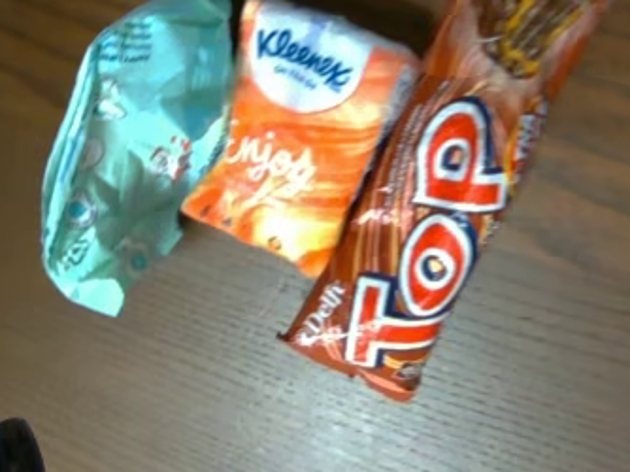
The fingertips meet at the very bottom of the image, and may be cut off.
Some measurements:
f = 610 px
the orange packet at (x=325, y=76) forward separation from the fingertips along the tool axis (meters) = 0.10
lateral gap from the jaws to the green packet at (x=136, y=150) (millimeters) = left by 60
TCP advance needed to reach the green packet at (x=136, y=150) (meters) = 0.11
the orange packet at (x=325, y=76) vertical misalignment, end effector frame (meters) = up by 0.04
